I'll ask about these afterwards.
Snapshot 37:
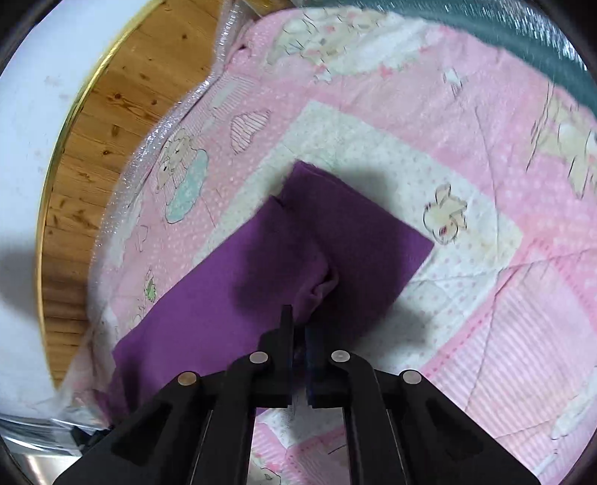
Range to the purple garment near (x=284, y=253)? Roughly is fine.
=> 6 inches
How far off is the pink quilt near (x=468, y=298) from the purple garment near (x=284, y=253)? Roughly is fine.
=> 5 inches
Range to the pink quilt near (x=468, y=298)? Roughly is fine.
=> 4 inches
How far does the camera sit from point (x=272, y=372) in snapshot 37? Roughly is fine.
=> 3 inches
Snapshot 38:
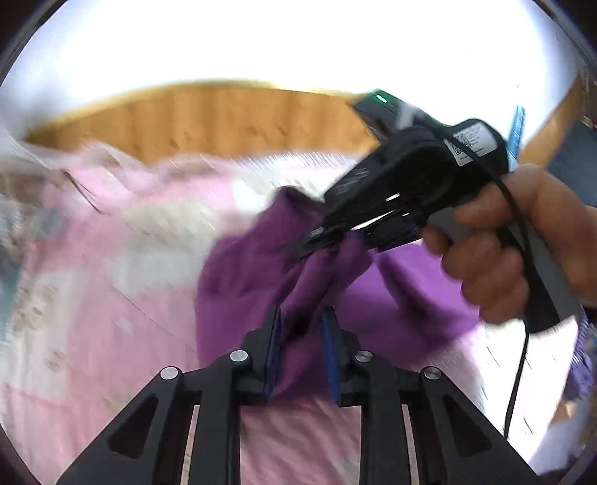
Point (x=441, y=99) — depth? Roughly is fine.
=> 21 inches
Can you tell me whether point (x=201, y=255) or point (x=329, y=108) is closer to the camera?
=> point (x=201, y=255)
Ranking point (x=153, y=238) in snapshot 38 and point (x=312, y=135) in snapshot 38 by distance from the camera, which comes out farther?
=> point (x=312, y=135) in snapshot 38
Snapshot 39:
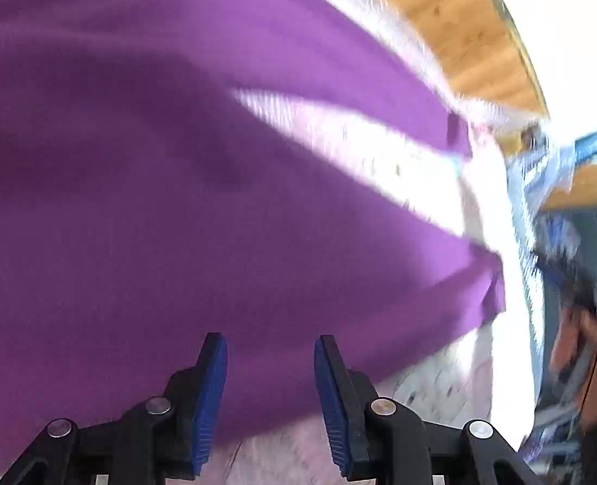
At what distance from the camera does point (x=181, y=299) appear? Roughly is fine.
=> 7 inches
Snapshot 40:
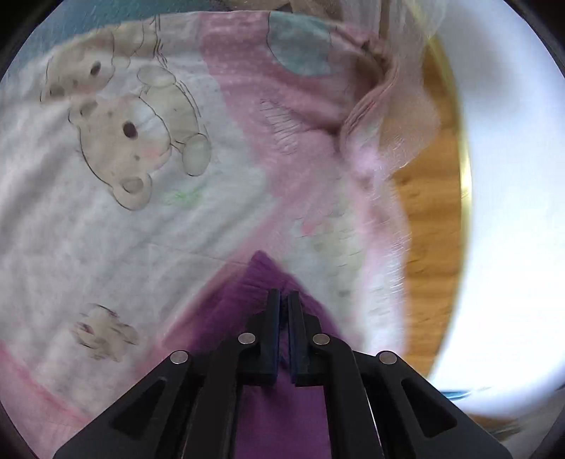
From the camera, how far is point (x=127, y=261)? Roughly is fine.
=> 4 inches
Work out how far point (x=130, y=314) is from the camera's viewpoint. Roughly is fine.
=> 4 inches
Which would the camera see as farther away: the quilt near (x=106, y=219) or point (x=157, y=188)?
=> point (x=157, y=188)
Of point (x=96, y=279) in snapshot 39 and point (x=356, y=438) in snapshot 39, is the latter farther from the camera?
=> no
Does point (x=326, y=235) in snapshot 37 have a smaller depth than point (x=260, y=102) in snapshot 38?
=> yes
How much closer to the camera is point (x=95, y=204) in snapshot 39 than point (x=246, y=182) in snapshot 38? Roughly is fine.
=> 13 inches
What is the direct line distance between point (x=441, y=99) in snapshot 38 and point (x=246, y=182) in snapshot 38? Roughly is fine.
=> 27 inches
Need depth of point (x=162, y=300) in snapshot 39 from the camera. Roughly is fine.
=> 6 inches
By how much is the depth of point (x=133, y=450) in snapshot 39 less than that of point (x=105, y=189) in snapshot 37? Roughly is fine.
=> 11 inches
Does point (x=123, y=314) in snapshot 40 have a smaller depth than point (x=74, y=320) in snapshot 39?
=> yes
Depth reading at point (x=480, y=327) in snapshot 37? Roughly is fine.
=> 3 inches
